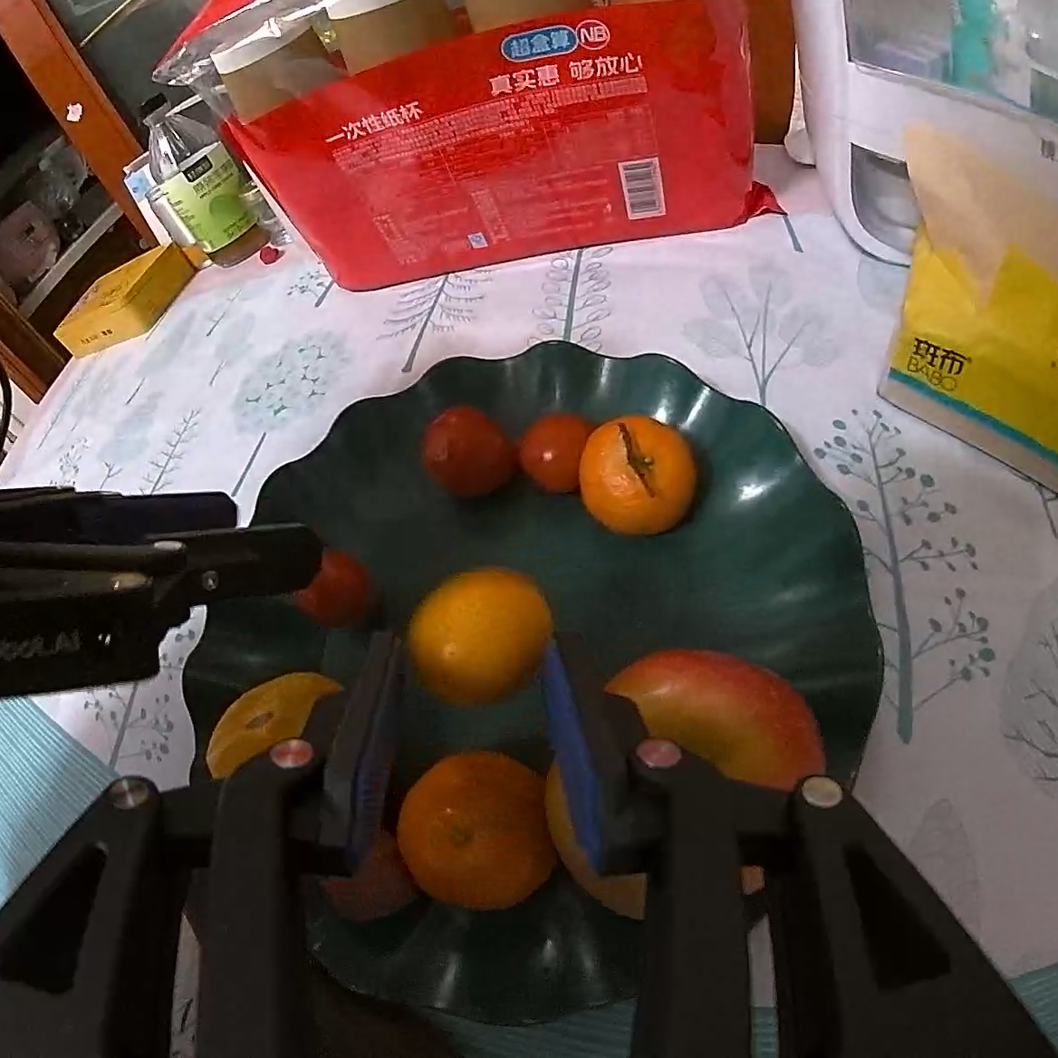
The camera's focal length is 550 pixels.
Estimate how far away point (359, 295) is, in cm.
35.3
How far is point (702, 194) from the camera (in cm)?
25.6
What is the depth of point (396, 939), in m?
0.130
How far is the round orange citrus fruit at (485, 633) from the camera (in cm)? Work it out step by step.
True size ~ 3.2 cm
Endpoints: (415, 669), (547, 603)
Size in the image = sqrt((547 - 415)**2 + (669 - 603)**2) = 148 px
Distance from the camera = focal length * true size / size in the image = 550 * 3.2 / 148 = 11.9 cm
